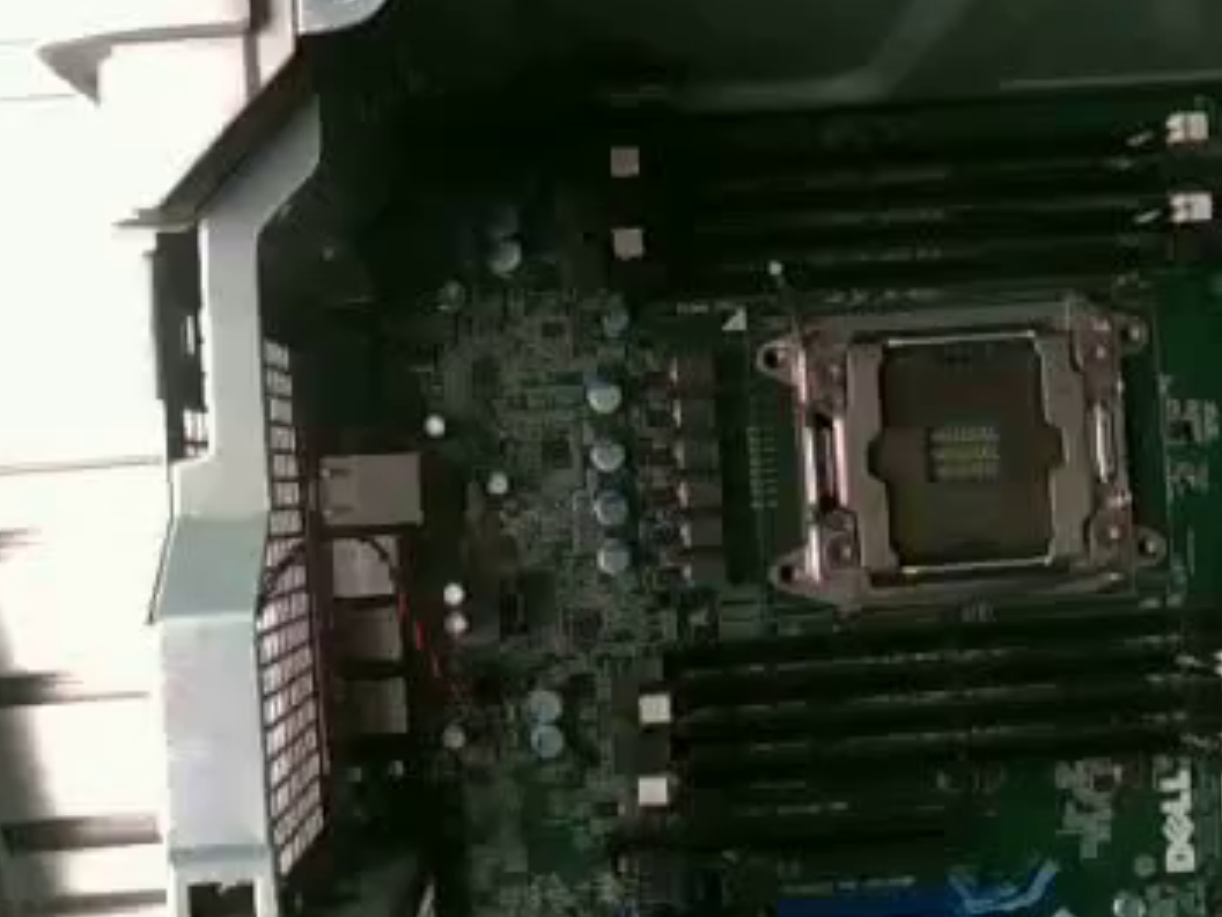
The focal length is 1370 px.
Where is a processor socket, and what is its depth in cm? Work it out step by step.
Location: (963, 435)
Edge pixels: (804, 465), (1123, 439)
Apparent size = √((1123 − 804)² + (465 − 439)²) = 320 px
Real size ≈ 8.3 cm
Depth = focal length × real size / apparent size = 1370 × 8.3 / 320 = 35.5 cm
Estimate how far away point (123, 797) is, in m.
0.37
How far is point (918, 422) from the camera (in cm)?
35.4
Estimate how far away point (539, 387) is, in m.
0.36
